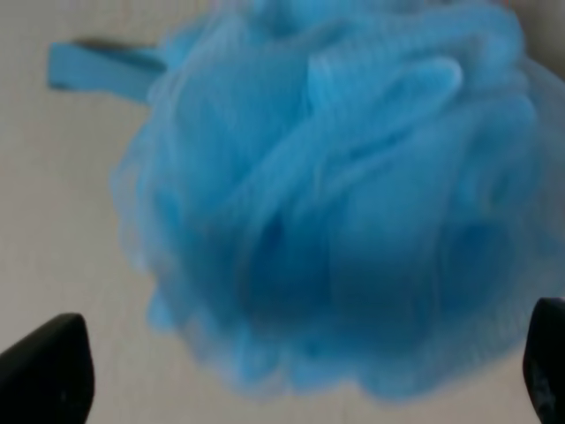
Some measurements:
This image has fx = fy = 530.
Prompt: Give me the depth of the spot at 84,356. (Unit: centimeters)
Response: 12.1 cm

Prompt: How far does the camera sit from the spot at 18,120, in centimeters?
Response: 25.5 cm

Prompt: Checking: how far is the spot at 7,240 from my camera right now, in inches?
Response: 10.6 in

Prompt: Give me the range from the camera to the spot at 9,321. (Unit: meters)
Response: 0.277 m

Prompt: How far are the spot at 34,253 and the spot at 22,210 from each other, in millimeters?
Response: 22 mm

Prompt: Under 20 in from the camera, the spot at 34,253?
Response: Yes

